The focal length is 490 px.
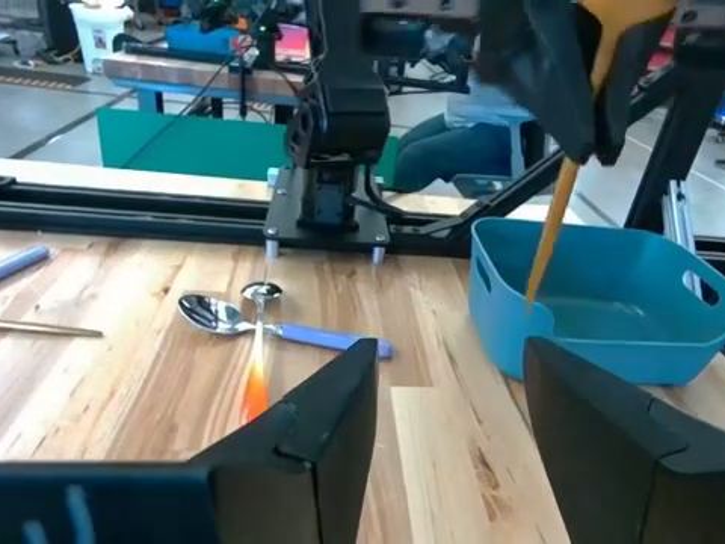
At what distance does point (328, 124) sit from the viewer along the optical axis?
1.430 feet

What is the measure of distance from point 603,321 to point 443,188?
1.39m

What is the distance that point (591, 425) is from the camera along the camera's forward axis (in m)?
0.07

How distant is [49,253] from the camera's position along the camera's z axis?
46.5 centimetres

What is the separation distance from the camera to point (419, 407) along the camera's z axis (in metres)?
0.34

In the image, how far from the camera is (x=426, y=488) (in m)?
0.28

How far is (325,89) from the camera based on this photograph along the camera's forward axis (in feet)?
1.42

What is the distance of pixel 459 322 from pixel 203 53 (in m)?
1.40

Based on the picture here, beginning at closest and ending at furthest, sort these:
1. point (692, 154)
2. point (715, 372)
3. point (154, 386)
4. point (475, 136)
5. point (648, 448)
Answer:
point (648, 448)
point (154, 386)
point (715, 372)
point (692, 154)
point (475, 136)

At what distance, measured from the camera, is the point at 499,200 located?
1.667 feet

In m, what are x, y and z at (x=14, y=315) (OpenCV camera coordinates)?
(-0.256, 0.032, 0.386)

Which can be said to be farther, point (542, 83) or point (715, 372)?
point (715, 372)

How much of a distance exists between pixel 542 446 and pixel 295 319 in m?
0.33

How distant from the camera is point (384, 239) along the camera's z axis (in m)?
0.51

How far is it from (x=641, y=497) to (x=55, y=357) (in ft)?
1.25

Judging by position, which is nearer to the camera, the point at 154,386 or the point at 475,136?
the point at 154,386

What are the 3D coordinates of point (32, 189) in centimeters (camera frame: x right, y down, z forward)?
(-33.7, -8.4, 53.5)
